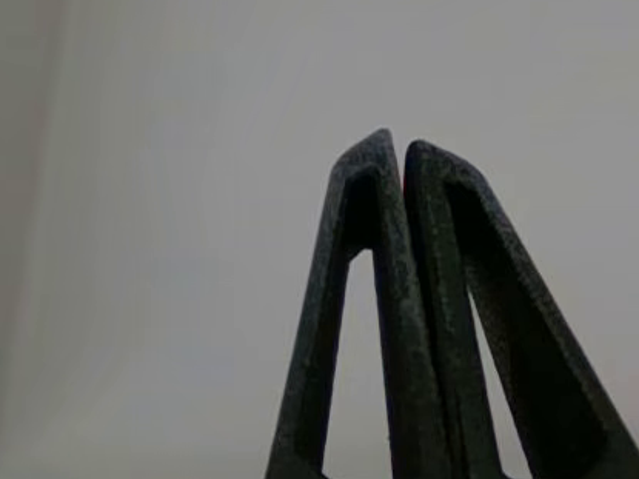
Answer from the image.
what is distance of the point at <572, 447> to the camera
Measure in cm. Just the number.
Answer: 8.5
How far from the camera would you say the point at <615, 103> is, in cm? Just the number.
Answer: 26.7
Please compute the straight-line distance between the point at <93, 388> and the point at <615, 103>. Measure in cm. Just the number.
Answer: 15.4
